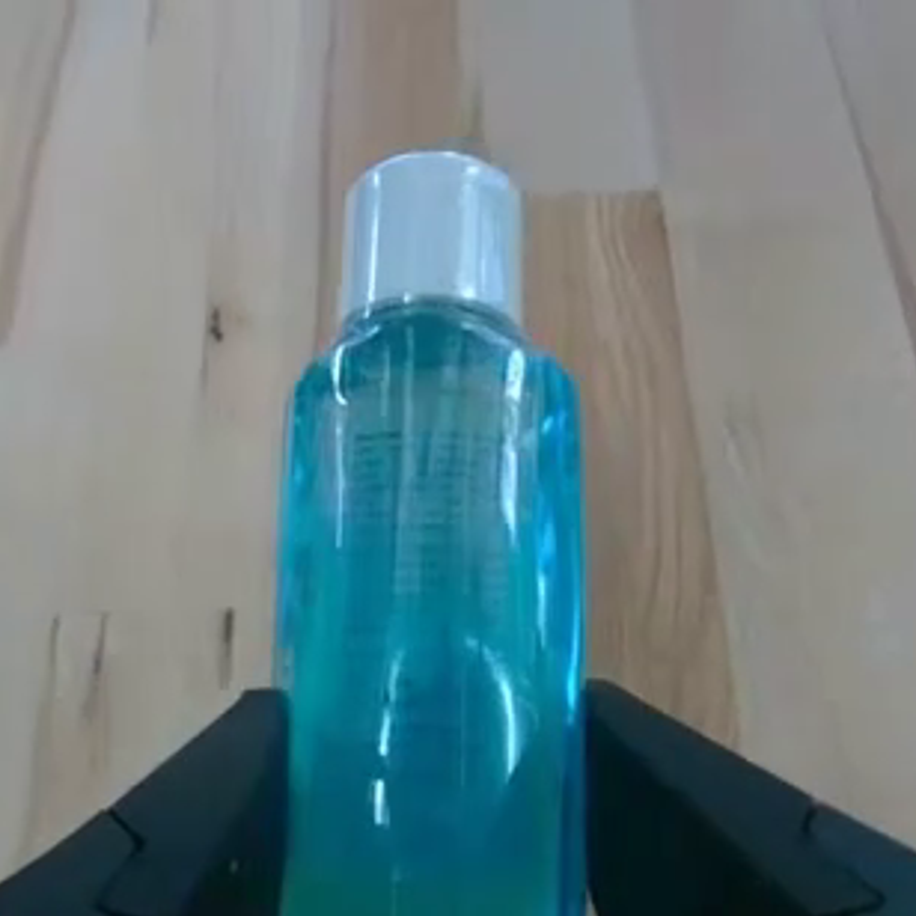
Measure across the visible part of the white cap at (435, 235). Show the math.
Physical size ≈ 2.2 cm
Opposite edges: (347, 234), (519, 236)
Size in pixels = √((519 − 347)² + (236 − 234)²) = 172 px
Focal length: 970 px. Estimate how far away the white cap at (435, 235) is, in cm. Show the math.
Distance = focal length × physical size ÷ size in pixels = 970 × 2.2 ÷ 172 = 12.4 cm
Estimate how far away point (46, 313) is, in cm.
23.5
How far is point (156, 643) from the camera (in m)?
0.194
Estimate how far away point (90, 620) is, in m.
0.199
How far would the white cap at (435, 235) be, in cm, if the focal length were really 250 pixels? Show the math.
Distance = focal length × physical size ÷ size in pixels = 250 × 2.2 ÷ 172 = 3.2 cm
